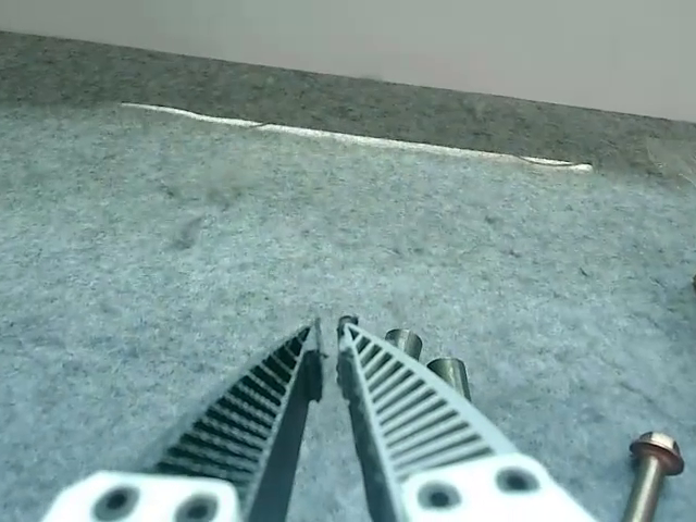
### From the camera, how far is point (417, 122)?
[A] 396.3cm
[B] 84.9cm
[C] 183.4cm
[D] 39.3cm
D

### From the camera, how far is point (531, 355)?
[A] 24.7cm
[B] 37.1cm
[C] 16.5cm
A

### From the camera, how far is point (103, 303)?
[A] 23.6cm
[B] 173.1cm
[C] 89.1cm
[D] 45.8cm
A

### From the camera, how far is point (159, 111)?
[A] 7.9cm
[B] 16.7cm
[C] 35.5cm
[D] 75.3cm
C

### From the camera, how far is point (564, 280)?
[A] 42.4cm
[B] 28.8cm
B

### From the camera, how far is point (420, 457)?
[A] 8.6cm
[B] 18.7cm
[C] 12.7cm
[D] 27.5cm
A

